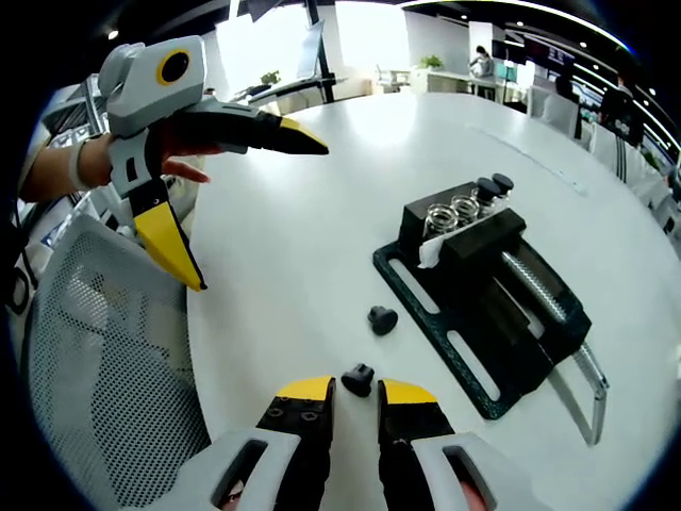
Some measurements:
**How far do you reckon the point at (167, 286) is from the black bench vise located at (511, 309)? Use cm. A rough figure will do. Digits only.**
30

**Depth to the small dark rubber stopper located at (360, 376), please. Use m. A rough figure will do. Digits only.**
0.12

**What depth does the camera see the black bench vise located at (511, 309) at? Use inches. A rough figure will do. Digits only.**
5

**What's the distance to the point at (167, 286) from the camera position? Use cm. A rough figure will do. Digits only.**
18

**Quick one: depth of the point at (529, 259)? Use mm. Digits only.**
135

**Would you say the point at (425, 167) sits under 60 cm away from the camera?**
yes

